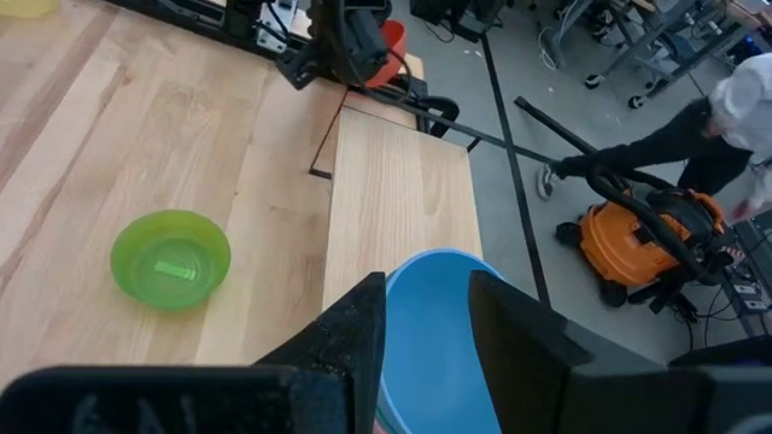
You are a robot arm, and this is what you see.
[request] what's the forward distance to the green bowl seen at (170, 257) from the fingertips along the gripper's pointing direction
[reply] 325mm
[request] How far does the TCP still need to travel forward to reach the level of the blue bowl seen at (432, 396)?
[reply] 152mm
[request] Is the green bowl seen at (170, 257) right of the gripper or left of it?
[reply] Left
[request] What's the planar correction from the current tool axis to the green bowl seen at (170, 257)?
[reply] 268mm to the left / 148mm down
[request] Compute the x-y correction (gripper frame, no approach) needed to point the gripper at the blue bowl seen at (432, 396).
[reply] 28mm to the right / 189mm down
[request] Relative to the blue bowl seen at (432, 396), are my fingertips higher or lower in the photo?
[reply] Higher
